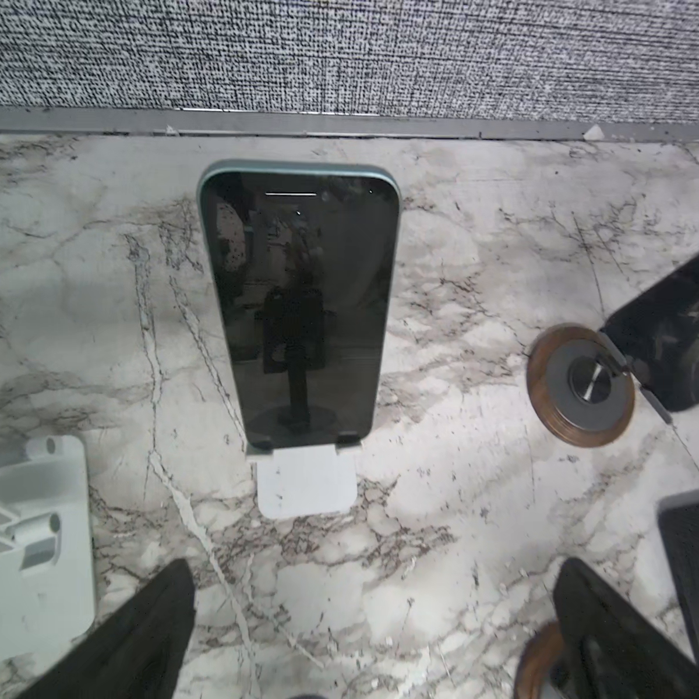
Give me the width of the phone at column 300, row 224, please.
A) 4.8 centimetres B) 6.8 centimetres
B

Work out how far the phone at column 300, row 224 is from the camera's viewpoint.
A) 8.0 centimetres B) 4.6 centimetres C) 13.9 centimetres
C

